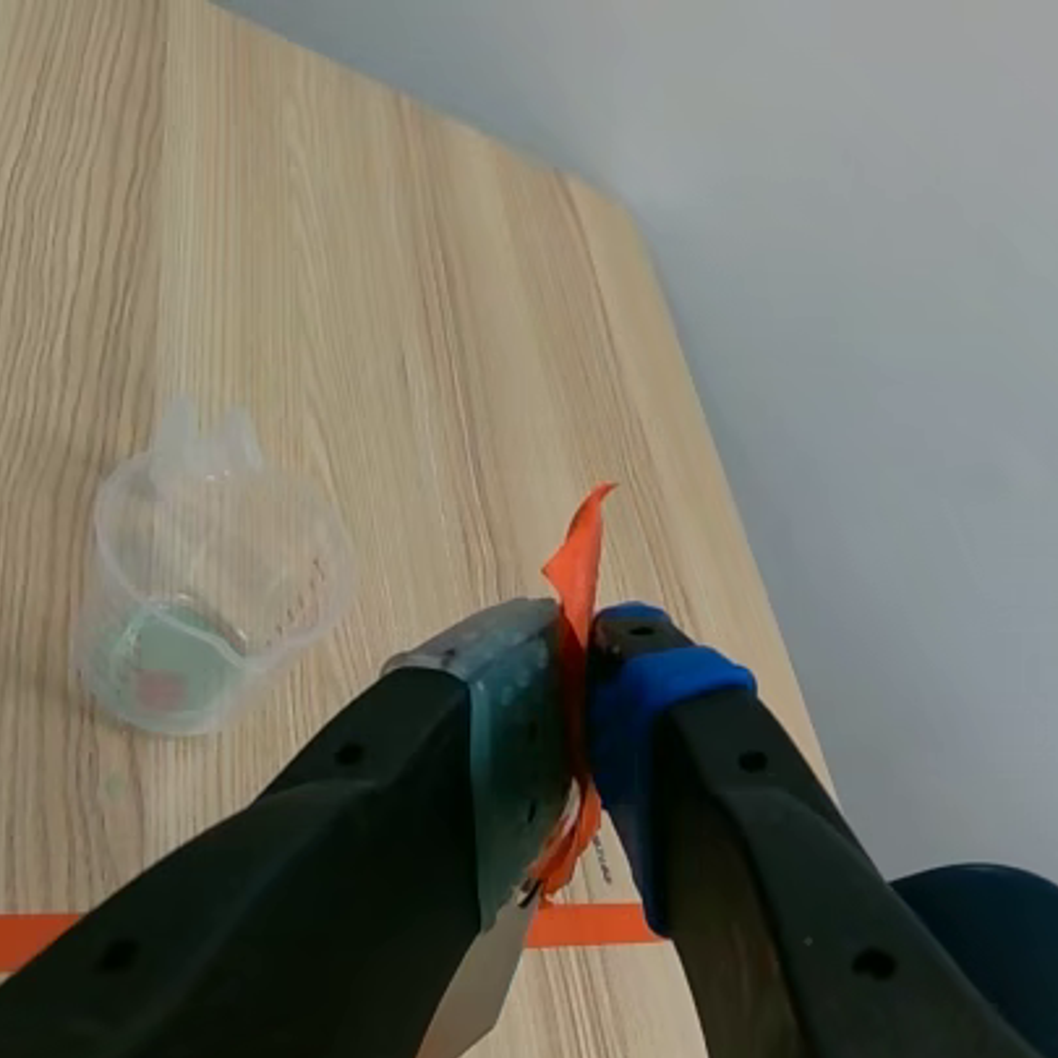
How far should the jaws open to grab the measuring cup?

109 millimetres

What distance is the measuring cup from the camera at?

435 millimetres

